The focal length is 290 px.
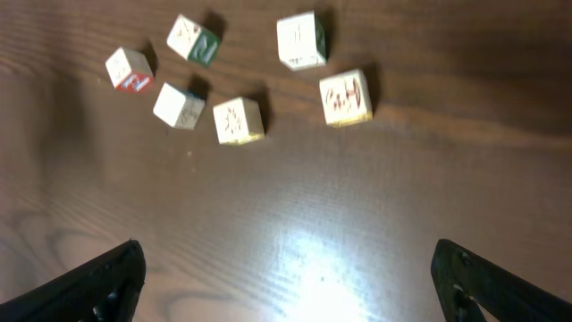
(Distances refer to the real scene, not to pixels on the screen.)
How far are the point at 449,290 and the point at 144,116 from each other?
0.320 m

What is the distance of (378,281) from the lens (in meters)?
0.222

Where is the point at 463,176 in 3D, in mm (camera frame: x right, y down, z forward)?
(124, 12, 199)

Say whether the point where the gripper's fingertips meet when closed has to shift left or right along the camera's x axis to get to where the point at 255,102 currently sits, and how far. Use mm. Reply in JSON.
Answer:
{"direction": "left", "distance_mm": 24}

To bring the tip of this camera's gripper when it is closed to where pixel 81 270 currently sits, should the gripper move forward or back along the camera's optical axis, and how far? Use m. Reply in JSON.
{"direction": "back", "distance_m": 0.022}

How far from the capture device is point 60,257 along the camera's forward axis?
1.260 feet

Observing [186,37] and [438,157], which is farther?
[186,37]

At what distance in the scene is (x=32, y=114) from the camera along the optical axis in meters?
0.406

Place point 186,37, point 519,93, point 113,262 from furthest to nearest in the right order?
point 186,37 → point 519,93 → point 113,262

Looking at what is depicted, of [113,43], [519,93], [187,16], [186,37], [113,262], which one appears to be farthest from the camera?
[113,43]

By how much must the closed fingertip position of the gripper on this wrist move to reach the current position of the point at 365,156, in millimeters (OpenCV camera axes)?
(64, -38, 130)

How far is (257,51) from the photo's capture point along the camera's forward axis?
26.1 centimetres

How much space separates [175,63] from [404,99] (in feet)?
0.741

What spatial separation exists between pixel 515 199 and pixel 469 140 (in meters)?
0.047

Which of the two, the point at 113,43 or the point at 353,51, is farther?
the point at 113,43

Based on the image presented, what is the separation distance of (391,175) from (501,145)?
73mm

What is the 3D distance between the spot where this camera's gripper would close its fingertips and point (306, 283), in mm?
168

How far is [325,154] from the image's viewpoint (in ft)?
0.779

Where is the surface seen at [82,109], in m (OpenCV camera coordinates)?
(-0.252, -0.063, 0.362)

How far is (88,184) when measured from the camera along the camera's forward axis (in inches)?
14.11

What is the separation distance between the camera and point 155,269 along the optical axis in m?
0.315

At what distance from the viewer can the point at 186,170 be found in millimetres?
296

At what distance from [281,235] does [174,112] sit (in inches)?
5.77

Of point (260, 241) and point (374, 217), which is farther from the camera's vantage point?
point (260, 241)

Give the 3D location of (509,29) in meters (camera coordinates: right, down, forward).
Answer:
(0.148, -0.085, 0.187)

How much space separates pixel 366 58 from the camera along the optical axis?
224 mm

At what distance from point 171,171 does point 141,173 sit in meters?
0.044
